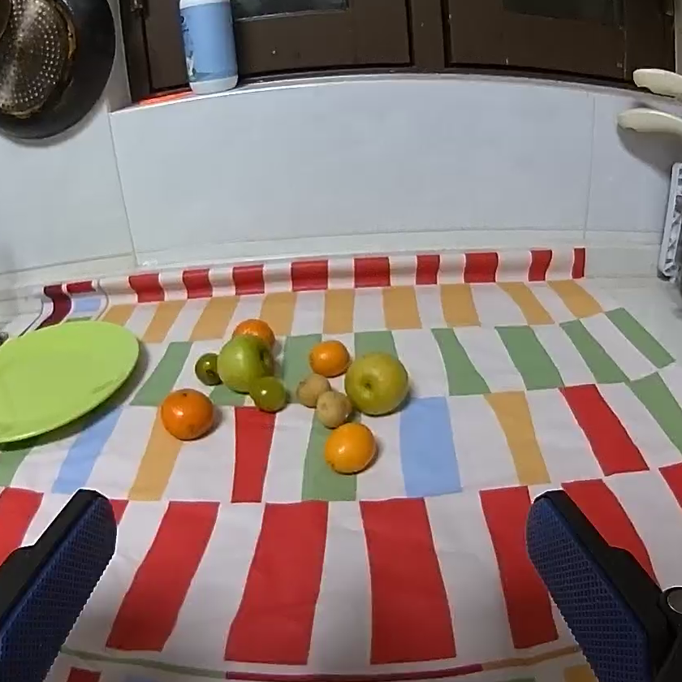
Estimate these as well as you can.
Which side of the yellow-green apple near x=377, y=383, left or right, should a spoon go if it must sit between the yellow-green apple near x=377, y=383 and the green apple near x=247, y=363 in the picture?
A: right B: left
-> B
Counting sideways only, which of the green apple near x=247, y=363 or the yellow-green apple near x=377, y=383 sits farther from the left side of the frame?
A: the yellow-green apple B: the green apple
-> A
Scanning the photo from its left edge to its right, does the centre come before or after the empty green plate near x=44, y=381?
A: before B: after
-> B
